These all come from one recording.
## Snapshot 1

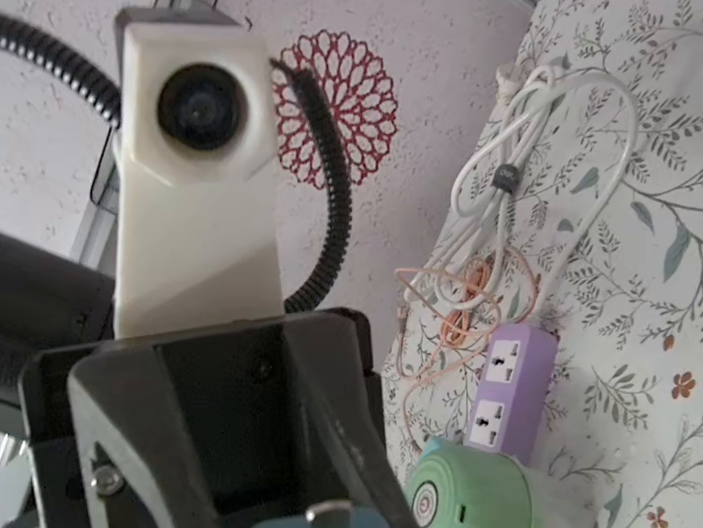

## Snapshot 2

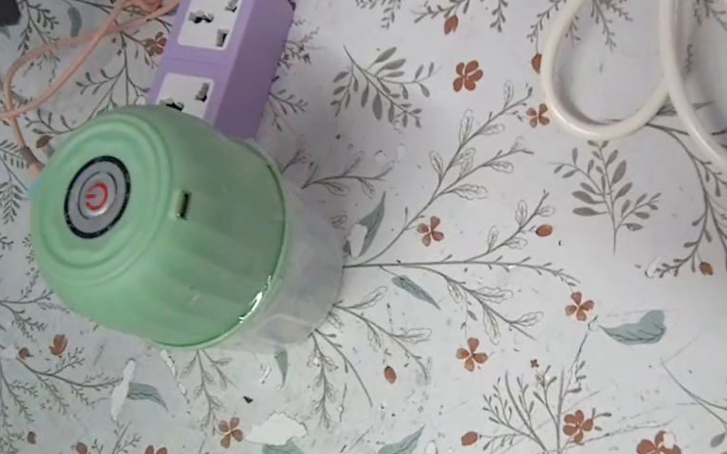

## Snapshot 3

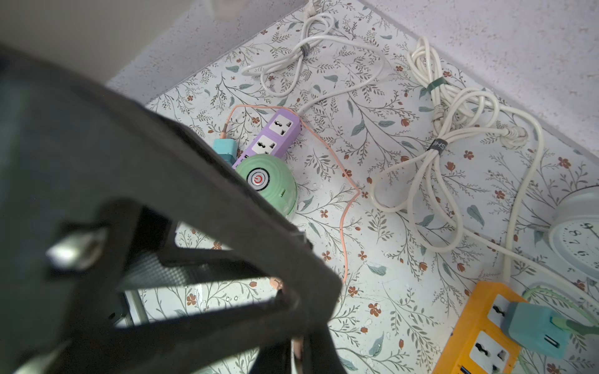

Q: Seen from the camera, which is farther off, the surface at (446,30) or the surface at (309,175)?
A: Between the surface at (309,175) and the surface at (446,30), the one that lies farther from the camera is the surface at (446,30).
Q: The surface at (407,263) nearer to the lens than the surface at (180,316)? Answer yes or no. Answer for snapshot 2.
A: no
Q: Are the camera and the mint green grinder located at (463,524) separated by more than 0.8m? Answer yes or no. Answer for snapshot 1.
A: no
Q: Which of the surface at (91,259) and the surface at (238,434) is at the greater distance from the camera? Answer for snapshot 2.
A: Between the surface at (91,259) and the surface at (238,434), the greater distance from the camera belongs to the surface at (238,434).
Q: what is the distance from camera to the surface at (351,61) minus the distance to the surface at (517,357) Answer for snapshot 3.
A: The range offset of the surface at (351,61) beyond the surface at (517,357) is 0.217m.
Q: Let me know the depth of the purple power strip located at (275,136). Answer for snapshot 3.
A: Measured from the camera, the purple power strip located at (275,136) is 0.375m away.
